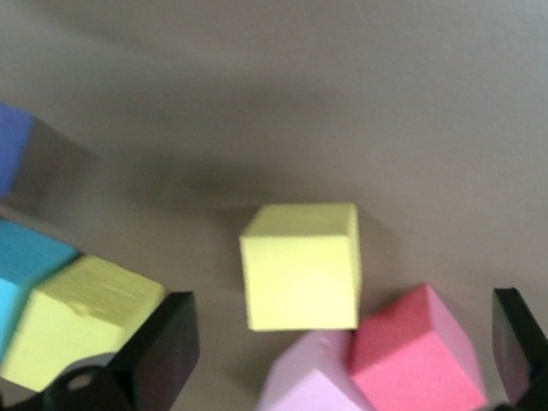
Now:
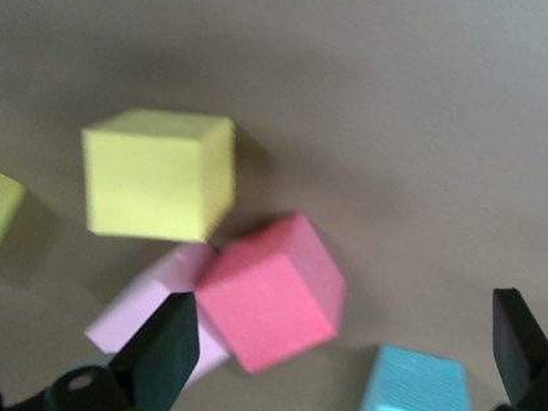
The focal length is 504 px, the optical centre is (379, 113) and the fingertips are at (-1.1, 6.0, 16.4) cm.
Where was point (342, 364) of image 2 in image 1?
out of view
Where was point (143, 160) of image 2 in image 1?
[297, 259]
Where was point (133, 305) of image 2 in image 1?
[296, 394]
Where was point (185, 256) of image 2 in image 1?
[328, 339]
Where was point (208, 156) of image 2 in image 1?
[351, 247]
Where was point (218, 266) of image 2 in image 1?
[364, 347]
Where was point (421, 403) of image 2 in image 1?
out of view
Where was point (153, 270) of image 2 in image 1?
[298, 355]
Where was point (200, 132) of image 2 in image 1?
[344, 226]
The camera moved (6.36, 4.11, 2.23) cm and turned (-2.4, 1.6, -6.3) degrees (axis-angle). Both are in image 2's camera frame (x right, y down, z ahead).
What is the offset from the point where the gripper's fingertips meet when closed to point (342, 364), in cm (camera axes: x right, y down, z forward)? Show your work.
Same point in image 1: out of view, so can't triangulate
Depth by eye ~ 36.0 cm
Right of the camera ~ -2.7 cm
Down from the camera ~ 18.1 cm
Offset = (right, down, depth) - fingertips = (-2.7, 18.1, 36.0) - (-1.1, 6.0, 16.4) = (-1.6, 12.1, 19.6) cm
Between the fingers? no
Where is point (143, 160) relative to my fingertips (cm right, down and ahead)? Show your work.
Same point in image 1: (297, 259)
Lens distortion: small
With the camera's turn undone = (297, 259) rotated by (2.4, -1.6, 6.3) degrees = (269, 227)
Shift in x = 269 - 143 = 126 px
Pixels from centre = 269 - 379 = -110 px
Depth = (focal length * move right - pixels from centre * move ahead) / shift = (504 * 6.36 - (-110) * 2.23) / 126 = (3205.44 - (-245.3)) / 126 = 3450.74 / 126 = 27.4 cm
Right of the camera = (x - centre x) * depth / focal length = (143 - 379) * 27.4 / 504 = -12.8 cm
Down from the camera = (y - centre y) * depth / focal length = (160 - 113) * 27.4 / 504 = 2.6 cm
Offset = (right, down, depth) - fingertips = (-12.8, 2.6, 27.4) - (-1.1, 6.0, 16.4) = (-11.7, -3.4, 11.0) cm
Between the fingers? no
